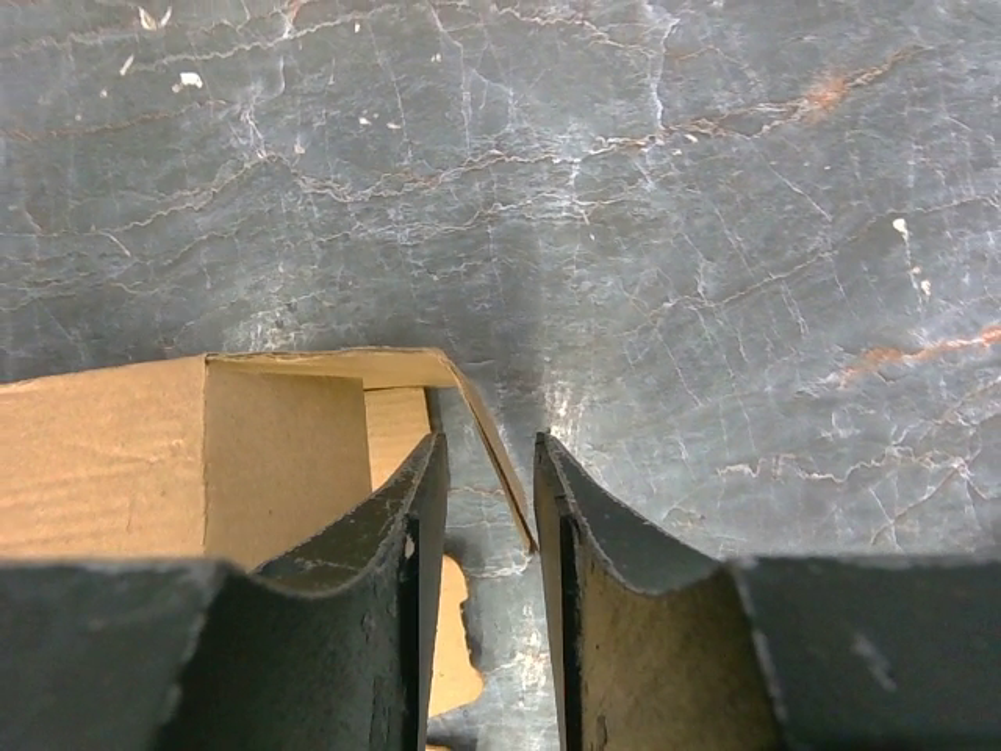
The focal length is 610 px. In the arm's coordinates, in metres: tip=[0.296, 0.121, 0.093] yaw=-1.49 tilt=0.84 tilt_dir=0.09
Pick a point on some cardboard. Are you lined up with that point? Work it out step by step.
Cardboard: at (207, 454)
Spot straight below the gripper: (491, 416)
Error right in the picture ≈ -0.062 m
Error up in the picture ≈ 0.002 m
Picture right, in the arm's axes = (cos(yaw), sin(yaw)) = (cos(-1.49), sin(-1.49)) = (0.081, -0.997)
Picture up, in the arm's axes = (-sin(yaw), cos(yaw)) = (0.997, 0.081)
Move = error right × picture right + error up × picture up = -0.062 × (0.081, -0.997) + 0.002 × (0.997, 0.081) = (-0.003, 0.062) m
Goal = tip + move = (0.296, 0.121) + (-0.003, 0.062) = (0.293, 0.183) m
Distance to move = √((-0.003)² + 0.062²) = 0.062 m
Lined up (within 0.02 m)? 0.062 ≥ 0.02, so no
